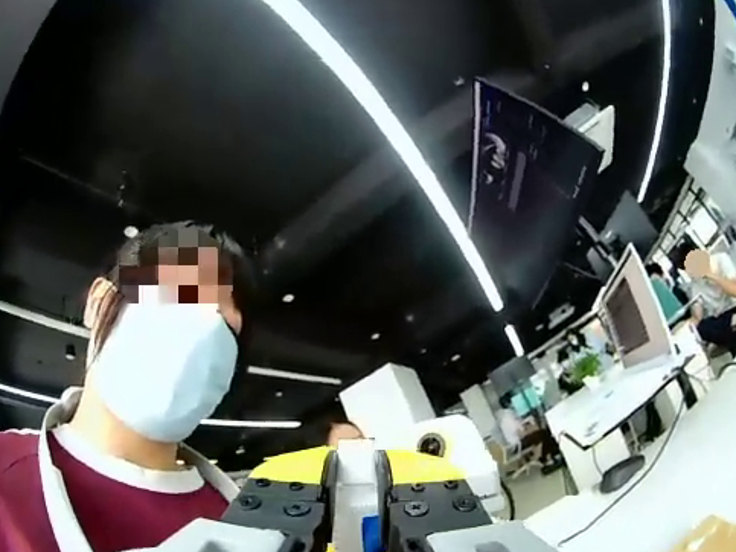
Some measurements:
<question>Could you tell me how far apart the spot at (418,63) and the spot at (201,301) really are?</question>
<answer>2.45 m</answer>
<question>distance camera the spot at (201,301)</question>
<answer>0.30 m</answer>
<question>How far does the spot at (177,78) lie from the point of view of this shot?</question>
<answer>1.49 m</answer>
